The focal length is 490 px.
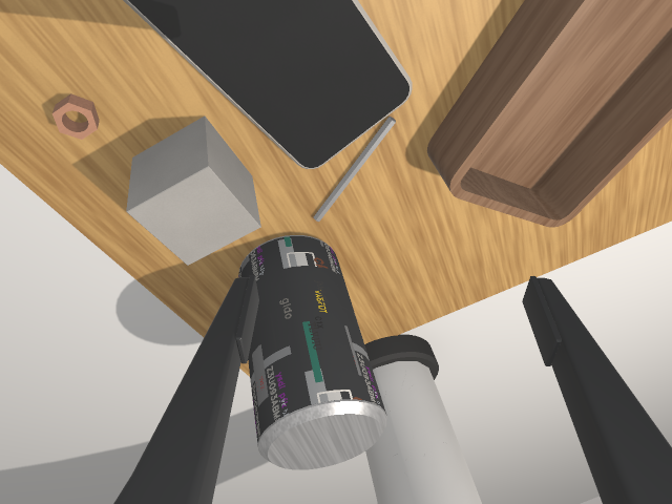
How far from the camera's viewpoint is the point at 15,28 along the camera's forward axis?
19.7 centimetres

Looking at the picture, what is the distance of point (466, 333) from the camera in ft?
1.44

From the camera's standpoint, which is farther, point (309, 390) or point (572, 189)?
point (572, 189)

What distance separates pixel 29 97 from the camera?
0.22 metres

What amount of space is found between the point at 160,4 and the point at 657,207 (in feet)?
1.19

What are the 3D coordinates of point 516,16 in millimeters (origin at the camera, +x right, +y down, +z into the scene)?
(87, -114, 238)

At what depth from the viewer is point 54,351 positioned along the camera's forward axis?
1.103 feet

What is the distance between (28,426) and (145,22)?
341 mm

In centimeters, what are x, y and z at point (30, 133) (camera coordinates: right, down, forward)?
(-14.1, -5.5, 22.8)

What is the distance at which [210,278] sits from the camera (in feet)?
1.05

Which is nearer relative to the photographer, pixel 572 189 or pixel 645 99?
pixel 645 99

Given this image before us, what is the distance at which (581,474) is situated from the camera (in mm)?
851

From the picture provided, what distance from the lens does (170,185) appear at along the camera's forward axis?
0.21 m

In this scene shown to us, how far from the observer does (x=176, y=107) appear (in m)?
0.23

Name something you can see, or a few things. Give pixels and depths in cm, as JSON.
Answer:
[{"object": "phone", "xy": [289, 66], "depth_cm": 22.4}, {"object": "tray", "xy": [562, 110], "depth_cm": 28.3}, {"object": "cube", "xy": [192, 192], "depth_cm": 21.8}, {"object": "nut", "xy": [71, 125], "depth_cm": 22.5}, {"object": "can", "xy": [309, 359], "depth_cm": 24.1}]

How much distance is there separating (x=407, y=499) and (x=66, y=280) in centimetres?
25.8

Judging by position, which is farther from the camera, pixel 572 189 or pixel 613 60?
pixel 572 189

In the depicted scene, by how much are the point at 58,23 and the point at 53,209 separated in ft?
0.33
